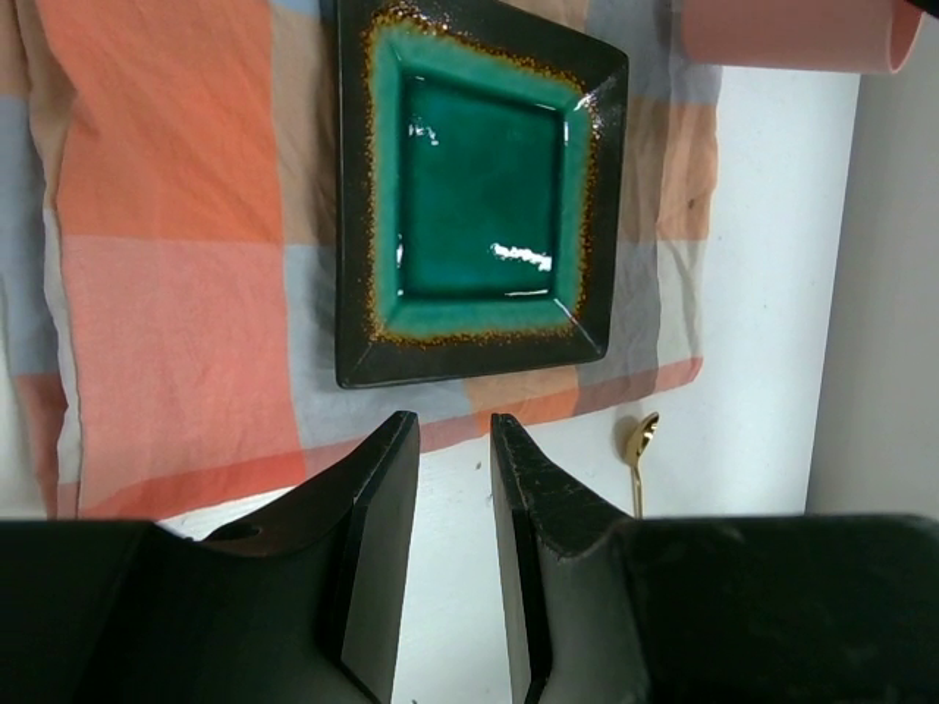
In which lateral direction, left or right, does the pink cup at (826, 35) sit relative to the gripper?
right
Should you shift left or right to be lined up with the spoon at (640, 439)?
right
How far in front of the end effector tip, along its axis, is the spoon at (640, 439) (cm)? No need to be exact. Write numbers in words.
seventeen centimetres
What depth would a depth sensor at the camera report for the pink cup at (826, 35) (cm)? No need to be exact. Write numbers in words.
thirty-three centimetres
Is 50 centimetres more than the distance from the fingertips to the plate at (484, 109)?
yep
